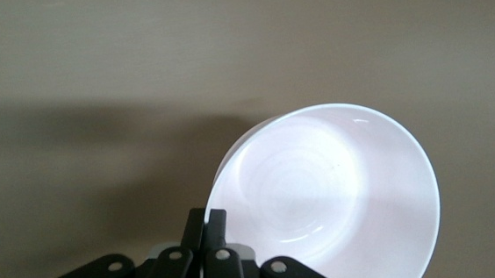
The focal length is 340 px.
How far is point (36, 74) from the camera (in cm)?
22.9
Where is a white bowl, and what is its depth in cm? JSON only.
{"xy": [327, 186], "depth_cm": 20.0}
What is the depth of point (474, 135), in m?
0.342
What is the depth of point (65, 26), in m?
0.232
